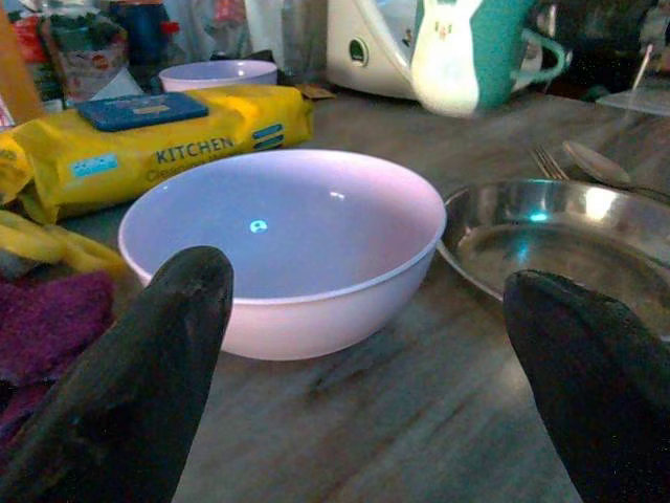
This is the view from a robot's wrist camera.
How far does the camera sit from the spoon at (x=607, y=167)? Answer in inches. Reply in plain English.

In this image, the depth of the spoon at (x=607, y=167) is roughly 13.5in.

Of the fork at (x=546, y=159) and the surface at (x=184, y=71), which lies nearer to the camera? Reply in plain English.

From the camera's viewpoint, the closer of the fork at (x=546, y=159) and the surface at (x=184, y=71) is the fork at (x=546, y=159).

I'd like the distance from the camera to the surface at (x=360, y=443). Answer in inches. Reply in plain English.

The distance between the lens and the surface at (x=360, y=443) is 6.2in.

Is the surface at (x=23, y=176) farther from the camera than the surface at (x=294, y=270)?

Yes.

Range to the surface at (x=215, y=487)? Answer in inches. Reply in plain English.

The range from the camera to the surface at (x=215, y=487) is 5.7in.

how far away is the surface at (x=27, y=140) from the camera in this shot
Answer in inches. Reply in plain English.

Looking through the camera, the surface at (x=27, y=140) is about 10.7in away.

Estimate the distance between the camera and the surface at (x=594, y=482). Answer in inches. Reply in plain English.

The camera is separated from the surface at (x=594, y=482) by 2.7in.

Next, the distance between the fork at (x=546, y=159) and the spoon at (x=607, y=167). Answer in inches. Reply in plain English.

The straight-line distance between the fork at (x=546, y=159) and the spoon at (x=607, y=167) is 2.3in.

